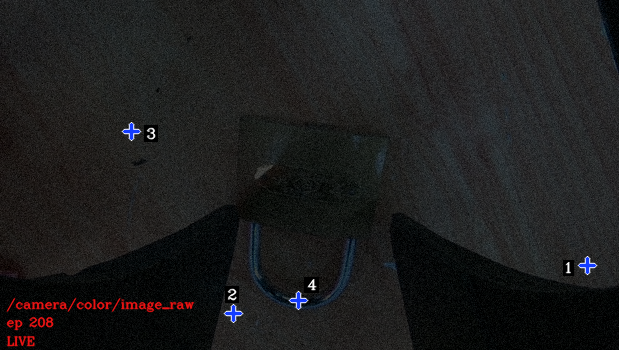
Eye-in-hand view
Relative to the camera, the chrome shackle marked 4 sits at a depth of 0.176m.
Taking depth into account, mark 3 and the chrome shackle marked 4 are 0.128m apart.
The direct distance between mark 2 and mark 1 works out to 0.191m.
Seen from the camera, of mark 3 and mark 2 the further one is mark 2.
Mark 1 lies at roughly 0.153m from the camera.
